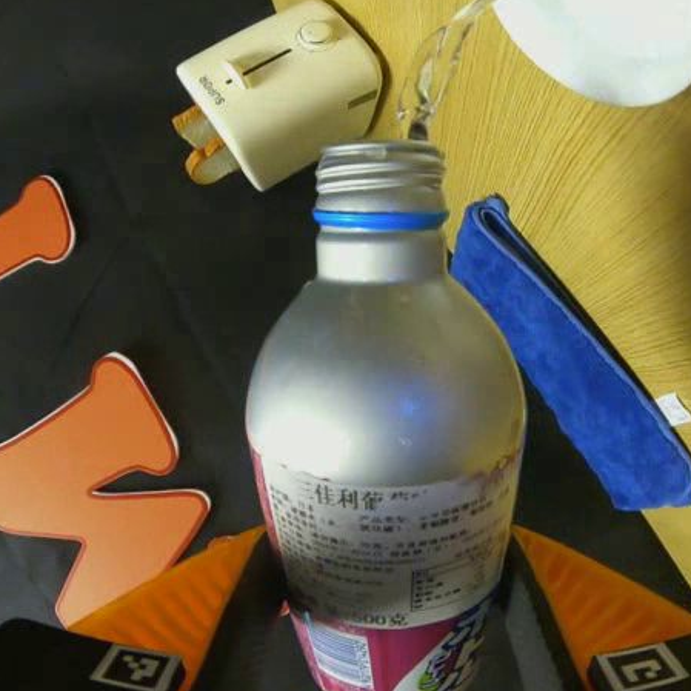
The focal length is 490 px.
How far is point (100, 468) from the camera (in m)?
0.433
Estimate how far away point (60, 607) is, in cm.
37.5
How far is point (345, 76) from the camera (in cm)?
33.9
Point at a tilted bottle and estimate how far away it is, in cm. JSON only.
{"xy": [385, 416], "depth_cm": 8.4}
